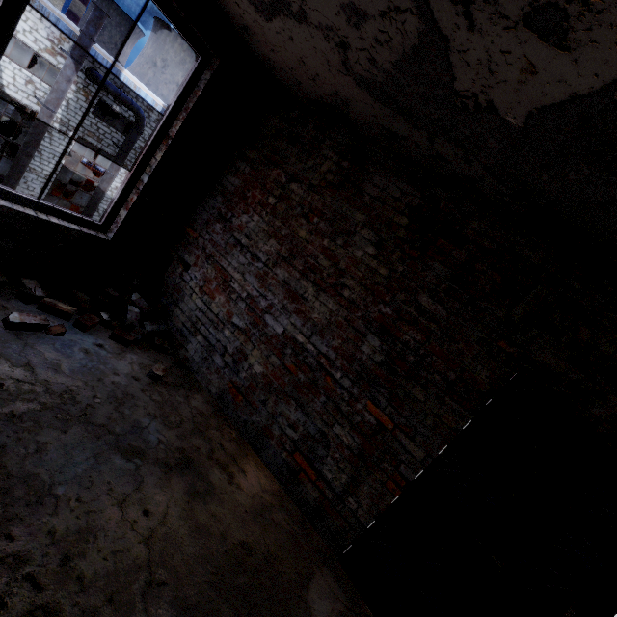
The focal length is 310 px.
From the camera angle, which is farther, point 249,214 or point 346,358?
point 249,214

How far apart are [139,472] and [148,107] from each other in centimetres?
2447

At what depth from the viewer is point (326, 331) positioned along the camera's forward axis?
3.02 meters

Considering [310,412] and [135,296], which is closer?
[310,412]

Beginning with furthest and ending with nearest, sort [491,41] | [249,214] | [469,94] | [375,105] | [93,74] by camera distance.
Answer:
[93,74] > [249,214] > [375,105] > [469,94] > [491,41]

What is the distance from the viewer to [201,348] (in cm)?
362

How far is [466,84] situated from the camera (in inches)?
66.0

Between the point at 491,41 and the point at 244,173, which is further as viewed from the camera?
the point at 244,173

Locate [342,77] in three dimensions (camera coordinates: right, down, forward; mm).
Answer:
(272, -1836, 2453)

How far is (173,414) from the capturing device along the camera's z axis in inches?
114

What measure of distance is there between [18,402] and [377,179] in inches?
132

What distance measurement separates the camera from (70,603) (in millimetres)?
1462

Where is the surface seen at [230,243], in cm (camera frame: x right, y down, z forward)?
(-92, -77, 364)

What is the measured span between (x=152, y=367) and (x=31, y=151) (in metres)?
20.7

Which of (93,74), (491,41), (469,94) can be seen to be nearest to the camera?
(491,41)

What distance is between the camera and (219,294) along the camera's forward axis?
3617 millimetres

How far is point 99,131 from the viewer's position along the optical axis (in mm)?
18938

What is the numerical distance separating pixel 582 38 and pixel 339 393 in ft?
8.55

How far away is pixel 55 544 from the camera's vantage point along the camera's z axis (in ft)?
5.26

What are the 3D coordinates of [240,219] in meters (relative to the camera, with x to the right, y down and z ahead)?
(-0.80, -1.05, 3.63)

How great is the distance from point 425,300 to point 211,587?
99.8 inches

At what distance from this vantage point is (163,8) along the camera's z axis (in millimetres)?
2629

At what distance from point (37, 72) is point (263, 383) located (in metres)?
40.4
